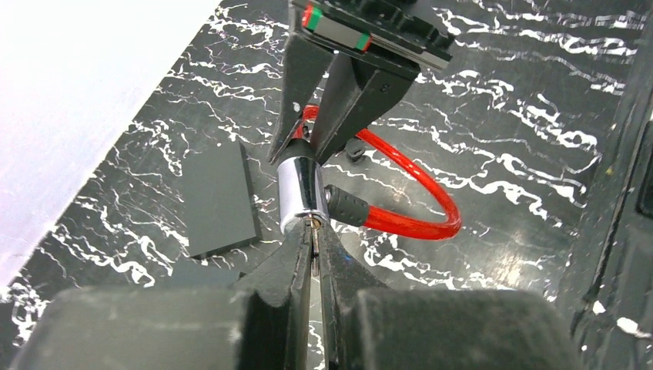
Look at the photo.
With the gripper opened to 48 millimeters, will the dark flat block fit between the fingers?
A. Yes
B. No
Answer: B
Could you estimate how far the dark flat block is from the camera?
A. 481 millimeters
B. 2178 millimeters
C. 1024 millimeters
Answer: A
